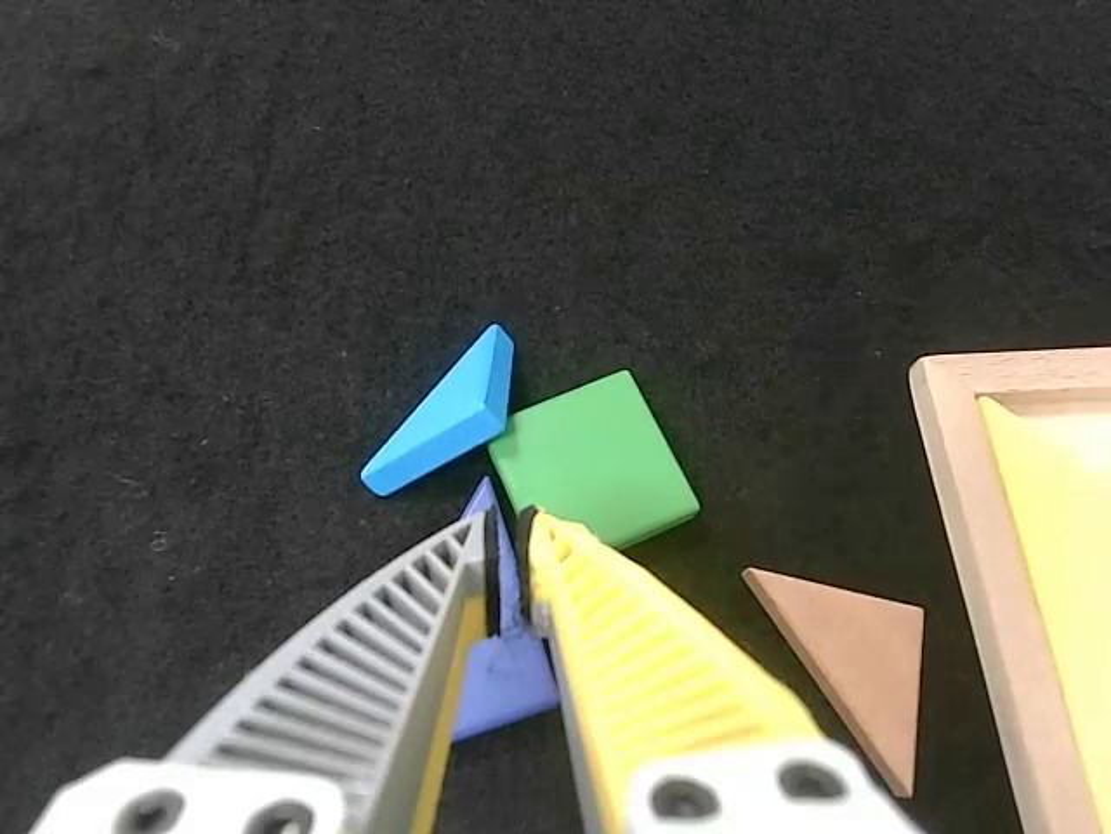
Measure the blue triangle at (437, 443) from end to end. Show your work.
True size ≈ 3.8 cm
Opposite edges: (397, 489), (511, 361)
Size in the image = √((511 - 397)² + (489 - 361)²) = 171 px
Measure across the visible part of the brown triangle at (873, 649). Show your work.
True size ≈ 2.5 cm
Opposite edges: (821, 687), (922, 616)
Size in the image = √((922 - 821)² + (687 - 616)²) = 123 px
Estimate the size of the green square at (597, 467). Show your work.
True size ≈ 3.5 cm
Opposite edges: (516, 508), (662, 435)
Size in the image = √((662 - 516)² + (508 - 435)²) = 163 px
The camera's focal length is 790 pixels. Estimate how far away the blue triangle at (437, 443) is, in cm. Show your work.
Depth = focal length × true size / size in the image = 790 × 3.8 / 171 = 17.6 cm
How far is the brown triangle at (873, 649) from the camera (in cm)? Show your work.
Depth = focal length × true size / size in the image = 790 × 2.5 / 123 = 16.1 cm
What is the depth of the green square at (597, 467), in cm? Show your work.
Depth = focal length × true size / size in the image = 790 × 3.5 / 163 = 17.0 cm
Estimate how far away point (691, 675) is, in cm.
9.3
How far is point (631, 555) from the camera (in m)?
0.169
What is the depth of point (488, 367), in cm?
17.0
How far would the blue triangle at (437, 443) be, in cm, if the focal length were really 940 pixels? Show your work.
Depth = focal length × true size / size in the image = 940 × 3.8 / 171 = 20.9 cm
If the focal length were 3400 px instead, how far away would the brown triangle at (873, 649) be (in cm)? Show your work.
Depth = focal length × true size / size in the image = 3400 × 2.5 / 123 = 69.1 cm
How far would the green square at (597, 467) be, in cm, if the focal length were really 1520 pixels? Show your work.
Depth = focal length × true size / size in the image = 1520 × 3.5 / 163 = 32.6 cm
